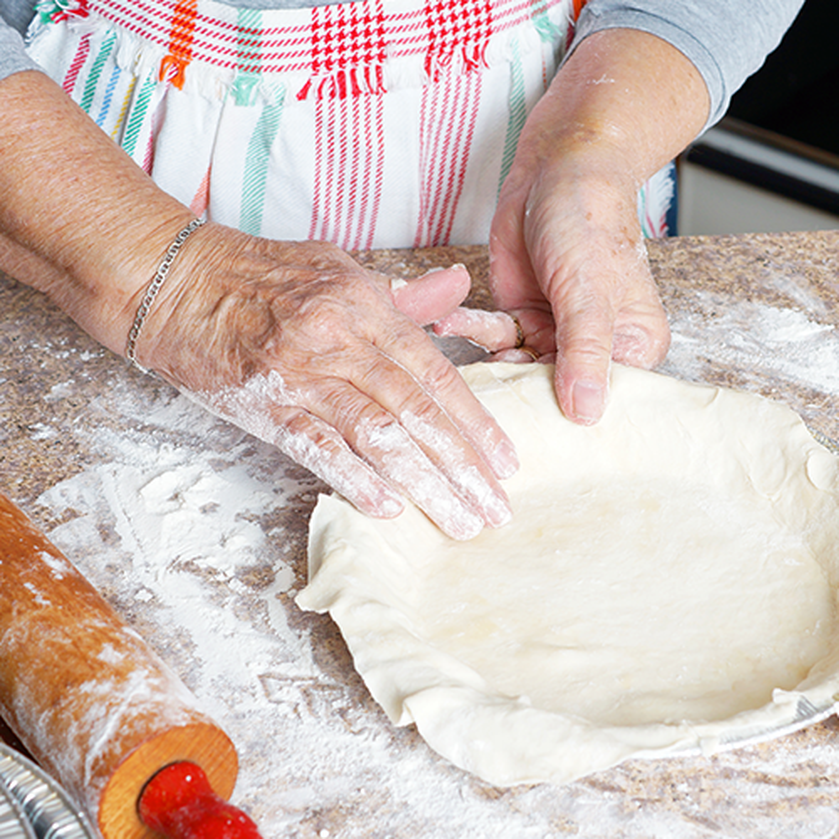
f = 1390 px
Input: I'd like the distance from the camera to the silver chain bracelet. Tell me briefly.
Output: Estimated at 0.557 metres.
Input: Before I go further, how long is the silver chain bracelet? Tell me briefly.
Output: 0.063 metres.
